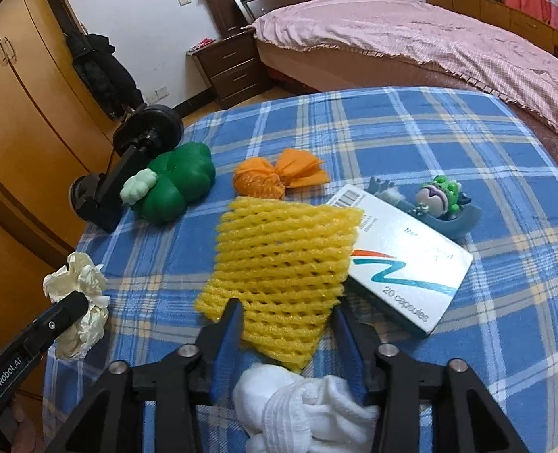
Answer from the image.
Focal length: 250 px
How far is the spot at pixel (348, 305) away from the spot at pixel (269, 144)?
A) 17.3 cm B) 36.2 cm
A)

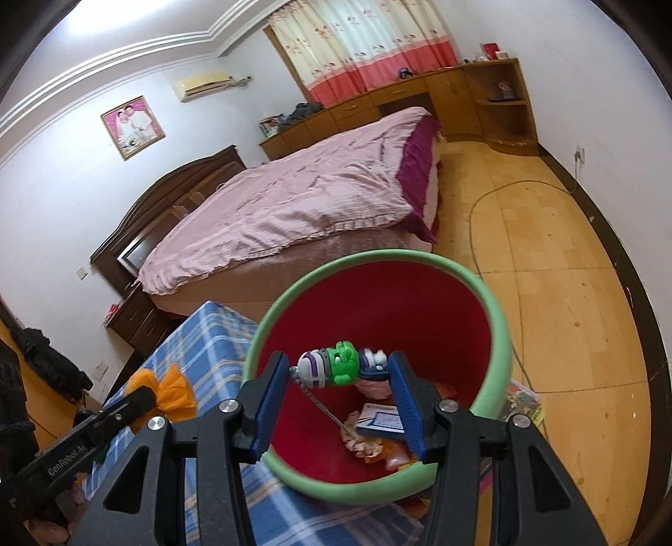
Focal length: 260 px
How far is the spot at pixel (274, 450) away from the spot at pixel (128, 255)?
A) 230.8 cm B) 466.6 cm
A)

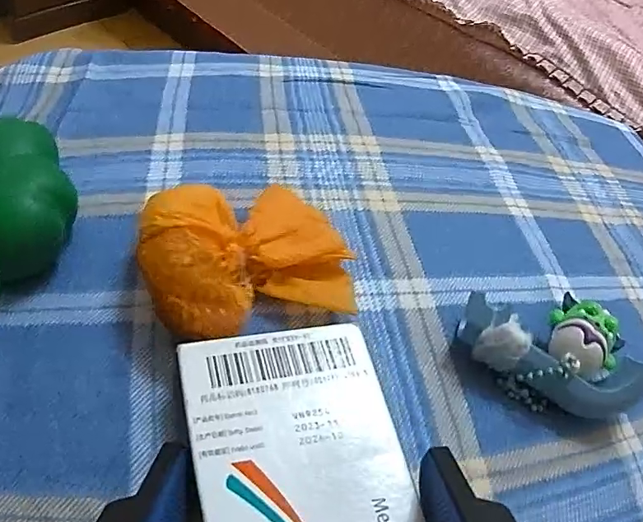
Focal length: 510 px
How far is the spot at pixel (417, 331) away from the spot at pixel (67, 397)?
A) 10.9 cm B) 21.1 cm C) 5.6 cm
A)

